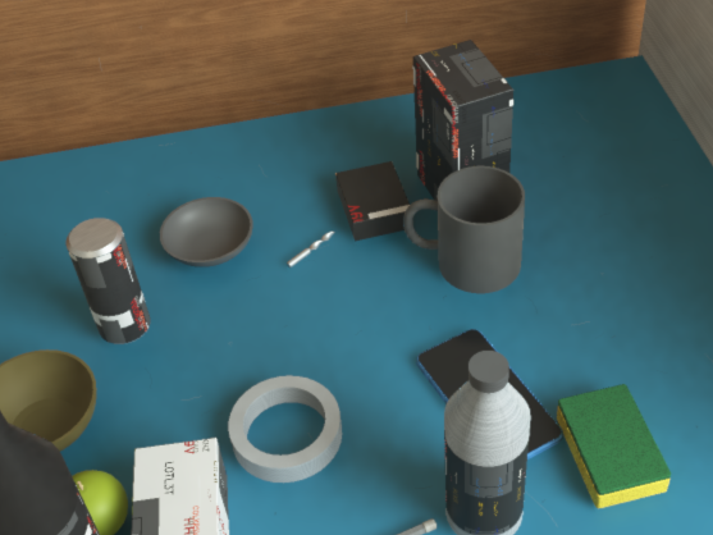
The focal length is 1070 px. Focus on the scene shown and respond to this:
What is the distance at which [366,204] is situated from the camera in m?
1.173

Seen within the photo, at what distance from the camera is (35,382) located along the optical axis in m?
1.048

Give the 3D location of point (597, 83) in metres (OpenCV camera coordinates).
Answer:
(0.303, -0.231, 1.337)

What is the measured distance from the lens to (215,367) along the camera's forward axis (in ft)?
3.500

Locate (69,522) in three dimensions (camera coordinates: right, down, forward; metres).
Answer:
(-0.208, 0.185, 0.787)

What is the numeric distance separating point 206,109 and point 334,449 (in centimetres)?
56.3

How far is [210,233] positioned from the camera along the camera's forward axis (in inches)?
46.99

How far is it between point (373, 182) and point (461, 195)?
0.122 m

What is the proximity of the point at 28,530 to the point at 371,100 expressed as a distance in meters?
0.749

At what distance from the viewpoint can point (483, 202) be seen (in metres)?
1.131

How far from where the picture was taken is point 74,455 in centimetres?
100.8

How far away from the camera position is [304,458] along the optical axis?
95.7cm

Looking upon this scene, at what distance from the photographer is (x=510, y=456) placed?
821 millimetres

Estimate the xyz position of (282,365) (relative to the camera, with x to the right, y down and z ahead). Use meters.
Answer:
(-0.073, 0.097, 1.063)

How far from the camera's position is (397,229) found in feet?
3.862
